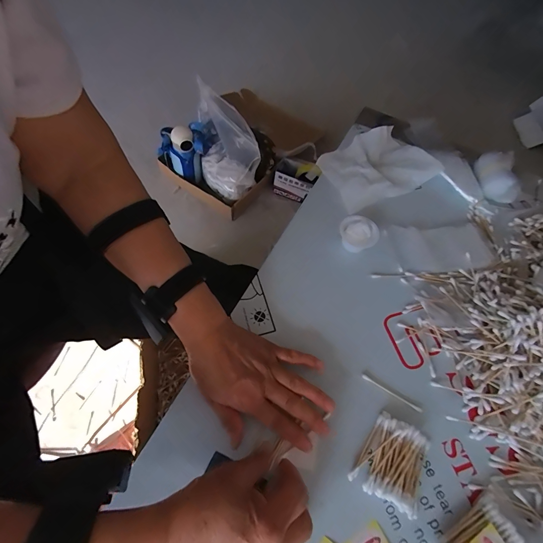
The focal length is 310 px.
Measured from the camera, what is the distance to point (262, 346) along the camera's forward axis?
1.133ft

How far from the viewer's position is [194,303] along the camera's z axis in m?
0.32

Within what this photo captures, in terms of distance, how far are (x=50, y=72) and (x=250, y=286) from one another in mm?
280

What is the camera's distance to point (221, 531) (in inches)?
8.90

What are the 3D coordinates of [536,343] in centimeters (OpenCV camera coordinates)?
(28.7, 7.8, 33.3)

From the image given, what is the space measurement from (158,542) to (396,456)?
0.23 meters

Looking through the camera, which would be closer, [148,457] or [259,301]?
[148,457]

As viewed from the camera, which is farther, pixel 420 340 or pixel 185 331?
pixel 420 340

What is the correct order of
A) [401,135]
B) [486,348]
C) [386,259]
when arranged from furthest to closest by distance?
1. [401,135]
2. [386,259]
3. [486,348]

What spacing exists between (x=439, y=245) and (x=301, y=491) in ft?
1.21

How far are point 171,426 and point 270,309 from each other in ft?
0.56

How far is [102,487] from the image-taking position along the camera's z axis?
0.24m

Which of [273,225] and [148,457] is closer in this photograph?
[148,457]

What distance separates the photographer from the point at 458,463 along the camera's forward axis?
32.8cm

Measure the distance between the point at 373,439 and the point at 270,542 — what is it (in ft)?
0.50

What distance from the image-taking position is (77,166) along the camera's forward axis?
260 mm

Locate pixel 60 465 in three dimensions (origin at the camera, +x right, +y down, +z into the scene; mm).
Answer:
(-169, 155, 246)

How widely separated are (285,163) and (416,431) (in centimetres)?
89.2

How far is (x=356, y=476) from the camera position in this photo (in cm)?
31.4

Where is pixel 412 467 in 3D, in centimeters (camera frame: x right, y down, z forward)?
(14.6, 20.2, 31.9)

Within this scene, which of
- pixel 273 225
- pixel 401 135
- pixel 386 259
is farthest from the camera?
pixel 273 225

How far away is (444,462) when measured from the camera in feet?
1.07

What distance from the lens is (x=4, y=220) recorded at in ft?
0.67
